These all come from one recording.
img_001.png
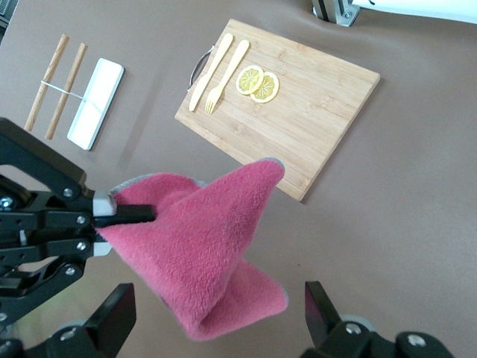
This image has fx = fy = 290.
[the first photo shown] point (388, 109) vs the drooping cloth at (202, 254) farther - Point (388, 109)
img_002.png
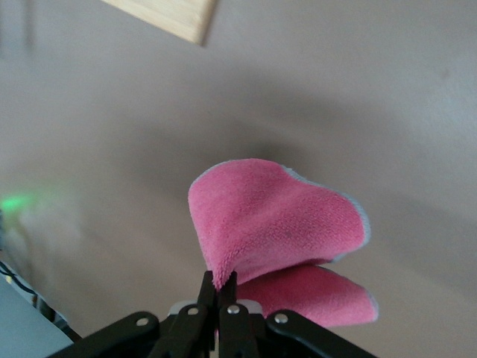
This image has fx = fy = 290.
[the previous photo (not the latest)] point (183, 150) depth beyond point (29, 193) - 41.8 cm
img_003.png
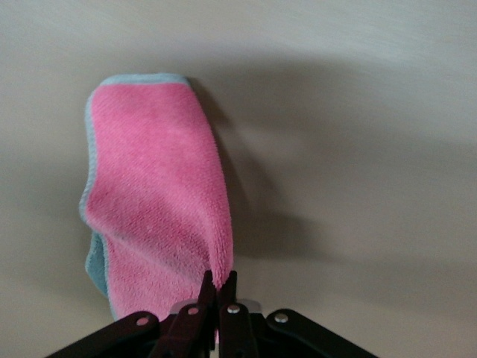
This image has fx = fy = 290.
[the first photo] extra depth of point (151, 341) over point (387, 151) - 14.4 cm
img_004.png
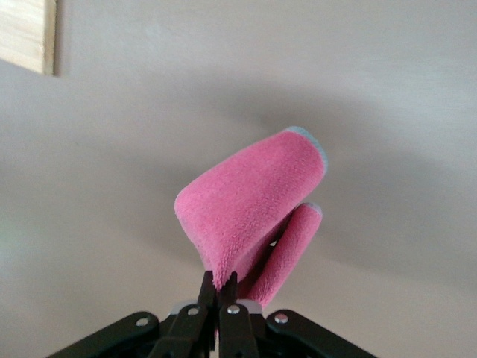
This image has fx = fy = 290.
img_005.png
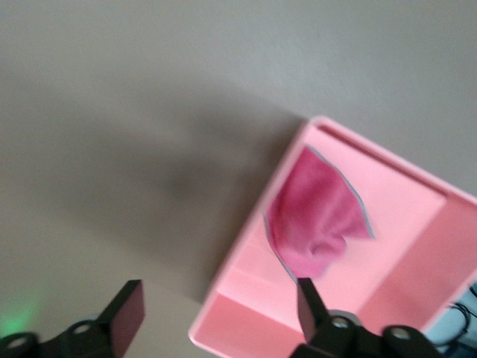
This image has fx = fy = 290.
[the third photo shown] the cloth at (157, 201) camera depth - 16.8 cm
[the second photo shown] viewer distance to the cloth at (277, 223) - 16.4 cm
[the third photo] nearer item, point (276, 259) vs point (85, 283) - Point (276, 259)
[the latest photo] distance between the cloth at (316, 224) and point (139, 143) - 26.5 cm
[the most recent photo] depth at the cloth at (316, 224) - 37.8 cm
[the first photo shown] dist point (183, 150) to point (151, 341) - 39.8 cm
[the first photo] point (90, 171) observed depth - 74.9 cm
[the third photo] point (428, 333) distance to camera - 18.5 cm
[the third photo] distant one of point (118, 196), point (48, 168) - Point (48, 168)
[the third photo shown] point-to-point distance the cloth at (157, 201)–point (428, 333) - 19.2 cm
